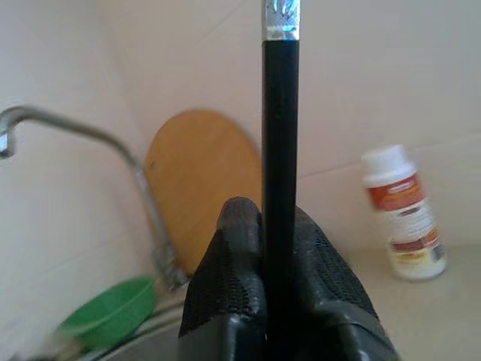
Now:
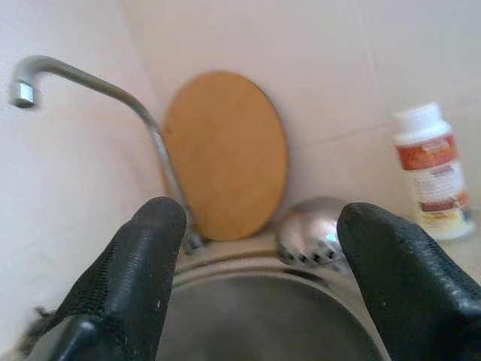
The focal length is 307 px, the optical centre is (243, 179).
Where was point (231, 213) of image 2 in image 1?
hidden
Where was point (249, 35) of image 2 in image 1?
[226, 76]
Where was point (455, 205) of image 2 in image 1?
[425, 246]
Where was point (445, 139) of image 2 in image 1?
[411, 180]
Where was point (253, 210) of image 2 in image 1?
hidden
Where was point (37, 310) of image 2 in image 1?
[11, 360]
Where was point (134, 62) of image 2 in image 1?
[119, 100]
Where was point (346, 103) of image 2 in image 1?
[320, 141]
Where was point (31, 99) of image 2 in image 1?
[6, 149]
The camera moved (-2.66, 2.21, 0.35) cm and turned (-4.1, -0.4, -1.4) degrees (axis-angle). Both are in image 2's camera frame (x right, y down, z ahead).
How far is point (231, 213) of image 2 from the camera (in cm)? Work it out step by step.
Match in image 1: hidden, so can't triangulate
Depth by eye ≈ 51.8 cm
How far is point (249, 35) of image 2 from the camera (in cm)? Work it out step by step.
Match in image 1: (226, 76)
Lens distortion: small
Corrected for the turn = (226, 76) rotated by (4.1, 0.4, 1.4) degrees = (231, 51)
Disparity in x = 231 − 249 = -18 px
Pixels from centre = 231 − 243 = -12 px
Depth = (focal length × move right − pixels from centre × move ahead) / disparity = (307 × (-2.66) − (-12) × 0.35) / (-18) = (-816.62 − (-4.2)) / (-18) = -812.42 / (-18) = 45.1 cm
